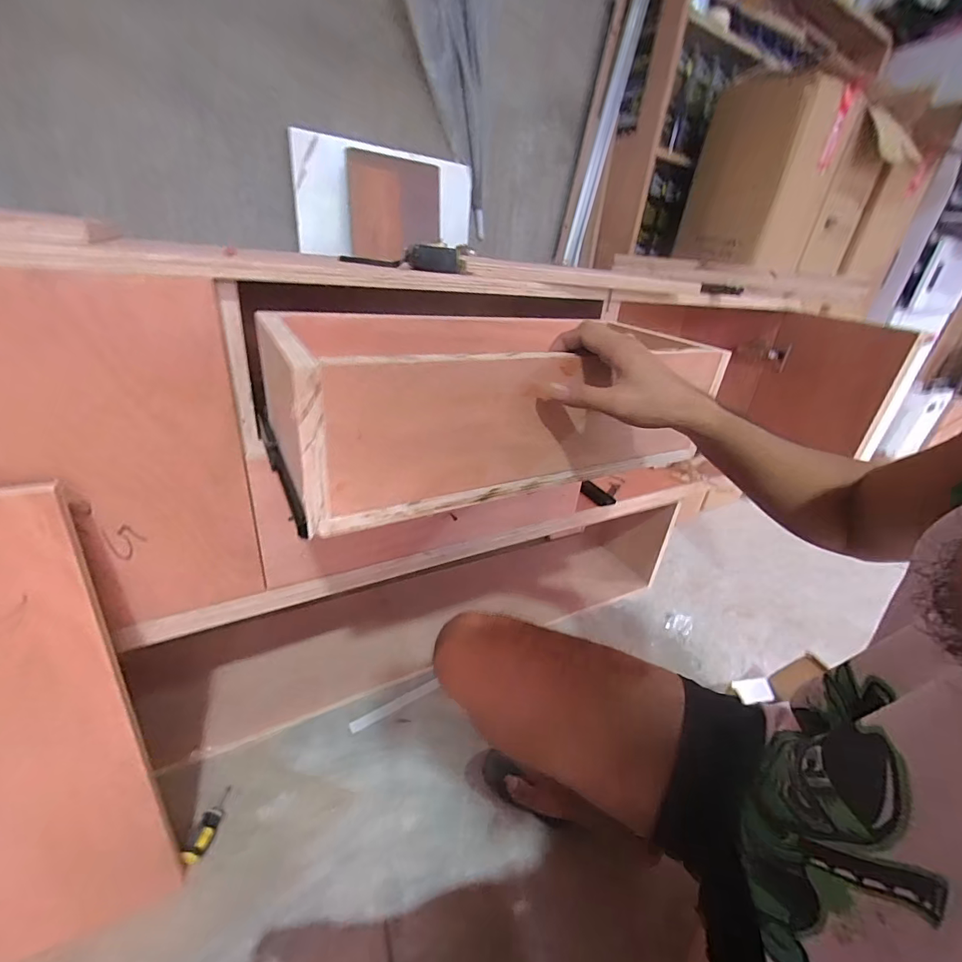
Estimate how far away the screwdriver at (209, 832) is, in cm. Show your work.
Opposite edges: (230, 786), (185, 867)
Real size across the line of sight ≈ 14.0 cm
Apparent size = √((230 - 185)² + (867 - 786)²) = 93 px
Focal length ≈ 440 px
Depth = focal length · real size / apparent size = 440 · 14.0 / 93 = 66.2 cm
